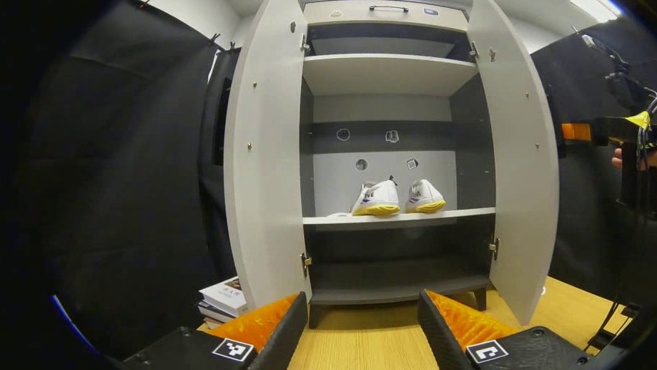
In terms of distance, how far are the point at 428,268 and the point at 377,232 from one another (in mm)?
225

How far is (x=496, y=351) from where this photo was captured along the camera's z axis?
0.048 metres

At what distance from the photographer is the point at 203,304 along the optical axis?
1.614 ft

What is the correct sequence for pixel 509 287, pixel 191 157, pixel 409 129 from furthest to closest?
pixel 191 157 > pixel 409 129 > pixel 509 287

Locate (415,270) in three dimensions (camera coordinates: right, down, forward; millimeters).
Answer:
(233, 268, 555)

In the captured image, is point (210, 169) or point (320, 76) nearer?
point (320, 76)

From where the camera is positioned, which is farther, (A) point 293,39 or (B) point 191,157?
(B) point 191,157

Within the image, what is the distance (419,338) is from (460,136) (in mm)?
660

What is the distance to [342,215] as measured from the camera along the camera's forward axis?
0.525 m

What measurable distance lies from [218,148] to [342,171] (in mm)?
605

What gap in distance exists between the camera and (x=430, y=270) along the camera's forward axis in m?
0.530

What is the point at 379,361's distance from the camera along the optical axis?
0.317 meters

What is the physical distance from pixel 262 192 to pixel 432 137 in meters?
0.608

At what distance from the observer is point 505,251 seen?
0.359 m

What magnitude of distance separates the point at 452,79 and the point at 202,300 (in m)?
1.033

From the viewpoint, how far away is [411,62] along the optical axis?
1.605 feet

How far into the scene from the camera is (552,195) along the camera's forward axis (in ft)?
0.741

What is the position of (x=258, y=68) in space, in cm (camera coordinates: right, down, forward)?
(-11.0, -19.0, 28.3)

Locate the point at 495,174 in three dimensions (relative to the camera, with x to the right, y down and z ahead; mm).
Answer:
(378, -31, 420)

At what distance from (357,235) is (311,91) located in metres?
0.568

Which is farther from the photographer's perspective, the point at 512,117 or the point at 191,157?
the point at 191,157

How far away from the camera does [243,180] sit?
0.268 meters

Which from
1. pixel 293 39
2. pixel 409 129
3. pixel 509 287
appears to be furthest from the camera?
pixel 409 129
